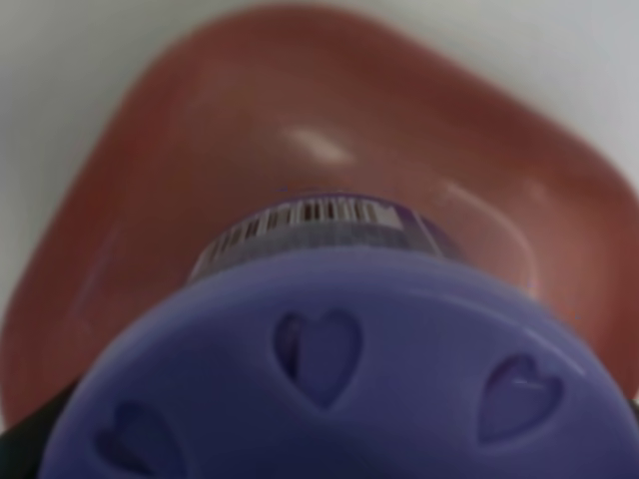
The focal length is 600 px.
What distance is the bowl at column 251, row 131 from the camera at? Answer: 16 centimeters
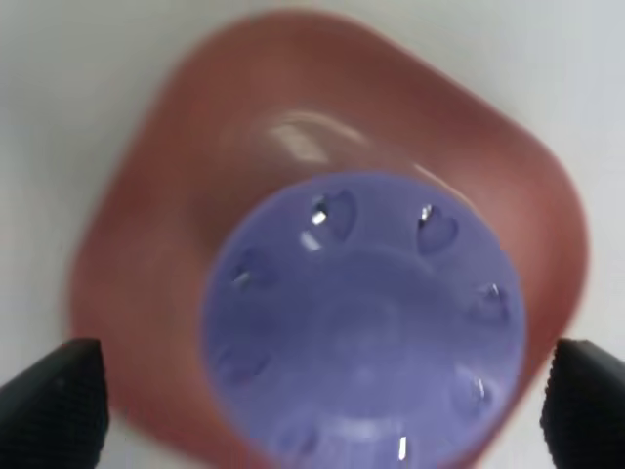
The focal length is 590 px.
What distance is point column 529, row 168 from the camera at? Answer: 19 centimeters
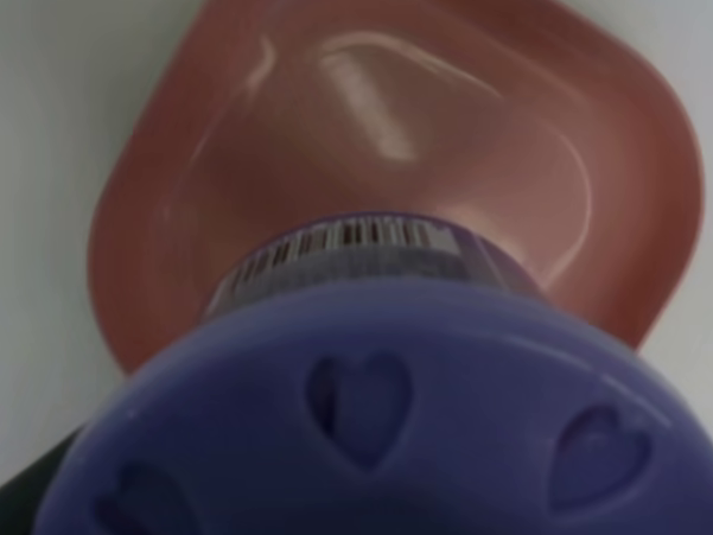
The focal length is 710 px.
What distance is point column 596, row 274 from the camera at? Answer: 20 centimeters
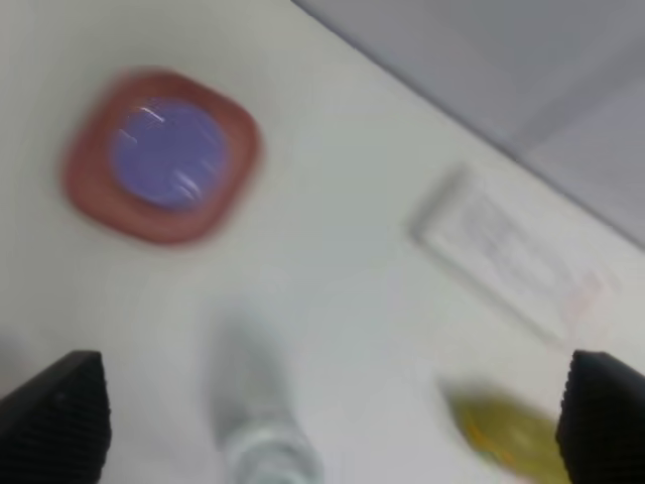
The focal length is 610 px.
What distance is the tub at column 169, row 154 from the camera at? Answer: 45 centimeters
